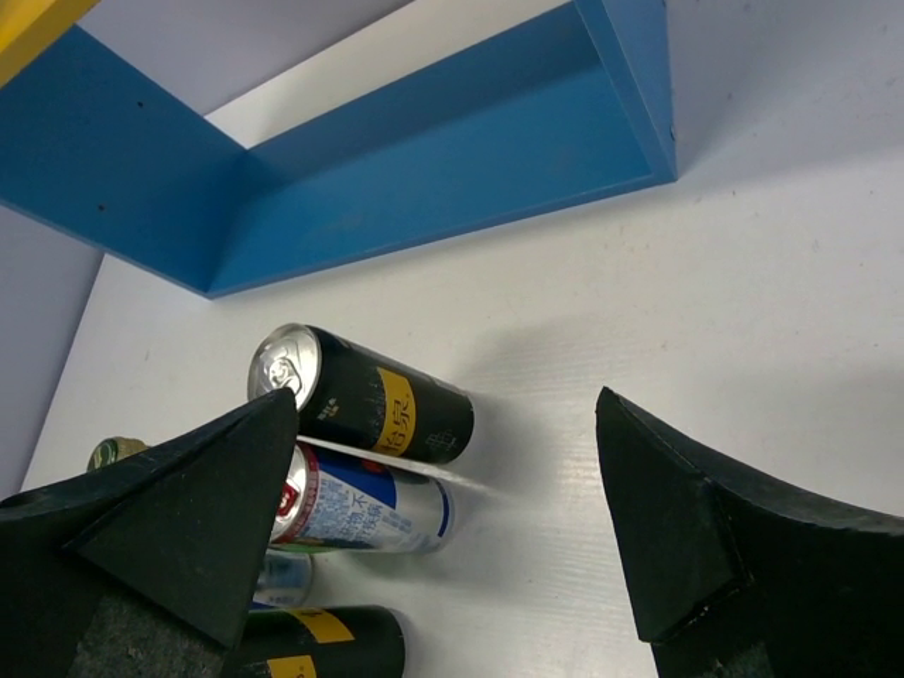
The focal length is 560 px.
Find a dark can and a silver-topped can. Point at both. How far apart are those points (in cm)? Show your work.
Dark can: at (359, 399), depth ≈ 28.7 cm
Silver-topped can: at (343, 502), depth ≈ 28.3 cm
Gap in the image plane ≈ 5.3 cm
Depth gap = 28.7 - 28.3 = 0.4 cm
Total distance = √(gap in the image plane² + depth gap²) = √(5.3² + 0.4²) = 5.3 cm
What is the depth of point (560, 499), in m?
0.332
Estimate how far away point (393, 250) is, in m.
0.487
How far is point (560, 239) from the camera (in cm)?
39.8
